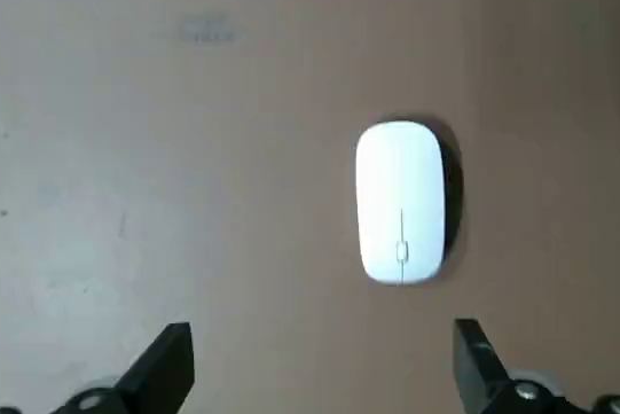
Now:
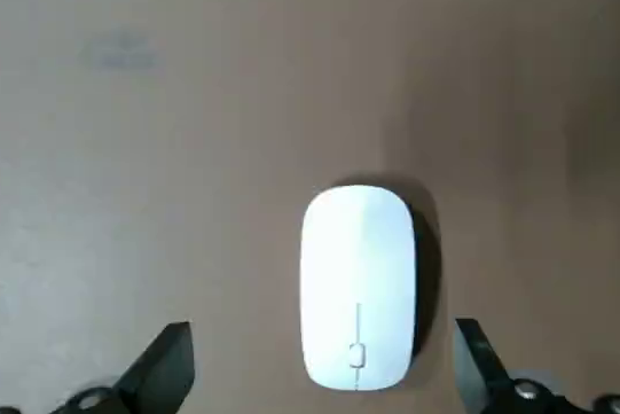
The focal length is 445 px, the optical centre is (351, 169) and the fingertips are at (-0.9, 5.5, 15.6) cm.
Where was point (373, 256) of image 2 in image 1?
[411, 174]
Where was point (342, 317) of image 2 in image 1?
[389, 220]
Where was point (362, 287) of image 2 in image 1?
[404, 197]
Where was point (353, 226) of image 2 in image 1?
[395, 152]
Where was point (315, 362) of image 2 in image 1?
[370, 259]
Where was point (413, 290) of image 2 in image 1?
[442, 199]
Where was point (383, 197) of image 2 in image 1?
[416, 130]
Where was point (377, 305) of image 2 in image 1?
[416, 210]
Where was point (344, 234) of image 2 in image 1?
[388, 158]
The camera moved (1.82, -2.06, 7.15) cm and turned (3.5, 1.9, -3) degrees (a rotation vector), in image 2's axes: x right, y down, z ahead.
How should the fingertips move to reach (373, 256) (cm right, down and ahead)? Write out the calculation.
Same point in image 1: (411, 174)
Lens distortion: small
Without the rotation = (411, 174) rotated by (-3.5, -1.9, 3) degrees = (395, 204)
Shift in y = 204 − 256 = -52 px
Pixels from centre = 204 − 169 = 35 px
Depth = (focal length × move down − pixels from centre × move ahead) ÷ shift = (445 × (-2.06) − 35 × 7.15) ÷ (-52) = (-916.7 − 250.25) ÷ (-52) = -1166.95 ÷ (-52) = 22.4 cm
Right of the camera = (x − centre x) × depth ÷ focal length = (373 − 351) × 22.4 ÷ 445 = 1.1 cm
Down from the camera = (y − centre y) × depth ÷ focal length = (256 − 169) × 22.4 ÷ 445 = 4.4 cm
Offset = (right, down, depth) − fingertips = (1.1, 4.4, 22.4) − (-0.9, 5.5, 15.6) = (2.0, -1.1, 6.8) cm
Is that point where the fingertips would close? no
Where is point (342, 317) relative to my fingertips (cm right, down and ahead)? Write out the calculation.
Same point in image 1: (389, 220)
Lens distortion: small
Without the rotation = (389, 220) rotated by (-3.5, -1.9, 3) degrees = (371, 249)
Shift in y = 249 − 317 = -68 px
Pixels from centre = 249 − 169 = 80 px
Depth = (focal length × move down − pixels from centre × move ahead) ÷ shift = (445 × (-2.06) − 80 × 7.15) ÷ (-68) = (-916.7 − 572) ÷ (-68) = -1488.7 ÷ (-68) = 21.9 cm
Right of the camera = (x − centre x) × depth ÷ focal length = (342 − 351) × 21.9 ÷ 445 = -0.4 cm
Down from the camera = (y − centre y) × depth ÷ focal length = (317 − 169) × 21.9 ÷ 445 = 7.3 cm
Offset = (right, down, depth) − fingertips = (-0.4, 7.3, 21.9) − (-0.9, 5.5, 15.6) = (0.5, 1.8, 6.3) cm
Is that point where the fingertips would close? no
